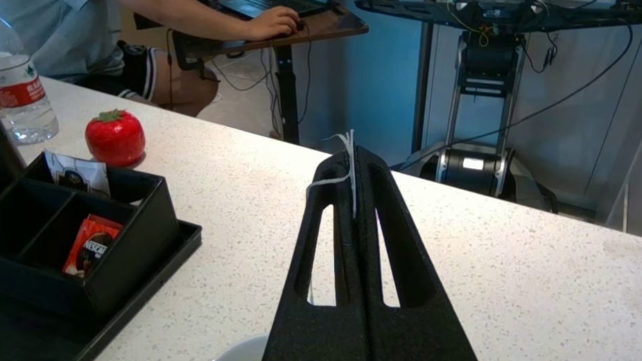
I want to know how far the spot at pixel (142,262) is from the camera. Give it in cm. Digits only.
42.2

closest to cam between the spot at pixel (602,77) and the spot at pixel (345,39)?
spot at pixel (602,77)

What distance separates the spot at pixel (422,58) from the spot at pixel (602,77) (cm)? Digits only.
55.7

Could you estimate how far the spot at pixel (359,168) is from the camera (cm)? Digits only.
11.5

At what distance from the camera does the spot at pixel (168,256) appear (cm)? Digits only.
45.8

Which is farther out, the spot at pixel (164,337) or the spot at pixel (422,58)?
spot at pixel (422,58)

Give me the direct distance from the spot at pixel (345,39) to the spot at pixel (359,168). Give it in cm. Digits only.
167.7

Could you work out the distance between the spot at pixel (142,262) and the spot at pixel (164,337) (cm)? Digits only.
7.5

